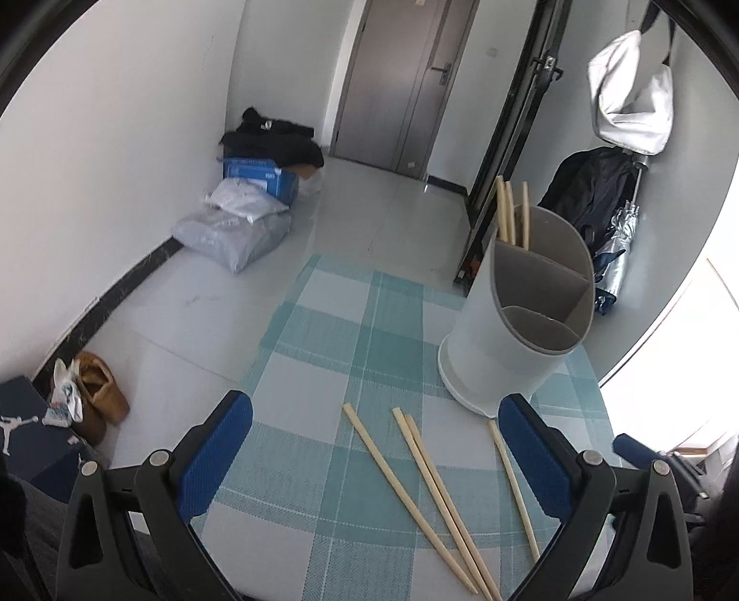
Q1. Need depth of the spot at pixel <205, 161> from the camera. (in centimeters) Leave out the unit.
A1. 94.7

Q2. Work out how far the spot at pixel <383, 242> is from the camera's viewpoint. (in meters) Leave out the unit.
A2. 1.351

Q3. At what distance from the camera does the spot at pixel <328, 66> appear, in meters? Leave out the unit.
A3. 1.665

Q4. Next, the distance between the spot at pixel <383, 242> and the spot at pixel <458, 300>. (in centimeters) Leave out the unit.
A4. 99.3

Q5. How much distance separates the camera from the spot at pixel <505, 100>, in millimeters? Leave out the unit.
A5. 1612

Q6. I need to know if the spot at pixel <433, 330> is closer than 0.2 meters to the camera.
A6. no

